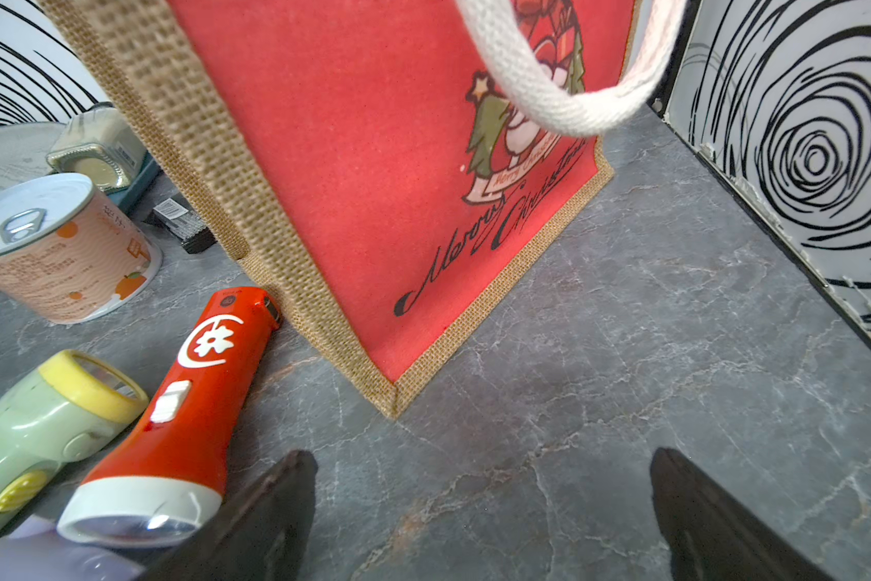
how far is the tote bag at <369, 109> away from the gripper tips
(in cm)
~10.1 centimeters

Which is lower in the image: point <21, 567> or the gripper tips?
point <21, 567>

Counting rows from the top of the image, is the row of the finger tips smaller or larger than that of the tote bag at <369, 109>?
larger

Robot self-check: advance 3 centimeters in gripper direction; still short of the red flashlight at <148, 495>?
no

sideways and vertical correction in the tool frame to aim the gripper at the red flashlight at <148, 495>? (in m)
left: 0.125 meters and down: 0.039 meters

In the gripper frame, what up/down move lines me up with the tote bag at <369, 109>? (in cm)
up: 8.1 centimeters

